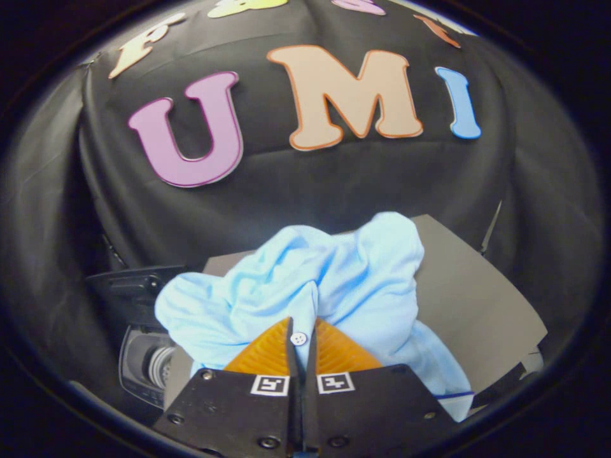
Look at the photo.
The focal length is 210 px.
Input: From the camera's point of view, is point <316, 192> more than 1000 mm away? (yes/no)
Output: no
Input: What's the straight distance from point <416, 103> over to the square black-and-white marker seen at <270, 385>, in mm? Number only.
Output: 606
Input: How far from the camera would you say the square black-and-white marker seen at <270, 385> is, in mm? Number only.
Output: 56
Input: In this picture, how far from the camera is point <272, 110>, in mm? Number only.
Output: 366
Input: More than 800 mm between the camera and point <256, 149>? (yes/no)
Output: no
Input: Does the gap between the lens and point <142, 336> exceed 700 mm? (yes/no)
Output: no
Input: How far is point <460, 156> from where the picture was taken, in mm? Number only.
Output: 461
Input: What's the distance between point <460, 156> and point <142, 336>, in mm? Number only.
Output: 1104
